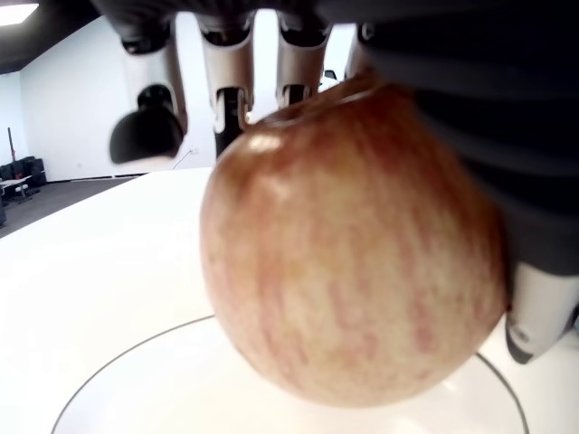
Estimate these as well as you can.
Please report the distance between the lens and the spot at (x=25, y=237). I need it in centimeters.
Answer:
Approx. 53.4 cm
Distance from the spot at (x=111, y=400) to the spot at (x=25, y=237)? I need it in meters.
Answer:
Approx. 0.548 m
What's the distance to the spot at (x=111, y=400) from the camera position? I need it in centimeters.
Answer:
Approx. 14.3 cm
